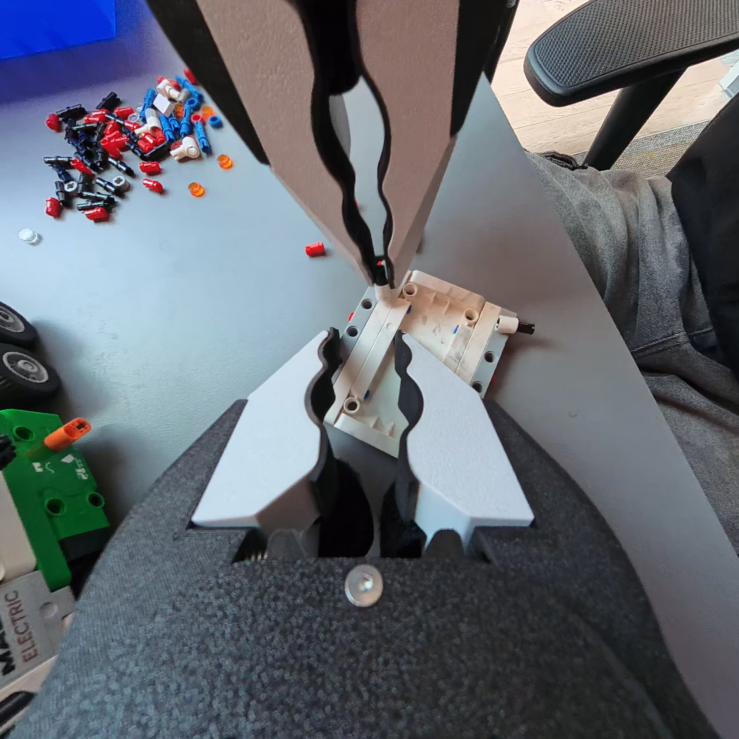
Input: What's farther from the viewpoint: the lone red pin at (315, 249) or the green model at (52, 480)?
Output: The lone red pin, I'd say.
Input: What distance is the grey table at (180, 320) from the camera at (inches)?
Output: It's 6.4 in away.
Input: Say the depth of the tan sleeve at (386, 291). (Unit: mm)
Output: The tan sleeve at (386, 291) sits about 151 mm away.
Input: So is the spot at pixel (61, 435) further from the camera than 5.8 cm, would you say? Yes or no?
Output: Yes.
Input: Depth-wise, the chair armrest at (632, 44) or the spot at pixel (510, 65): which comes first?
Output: Going with the chair armrest at (632, 44).
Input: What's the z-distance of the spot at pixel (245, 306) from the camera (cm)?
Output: Maybe 16.4 cm.
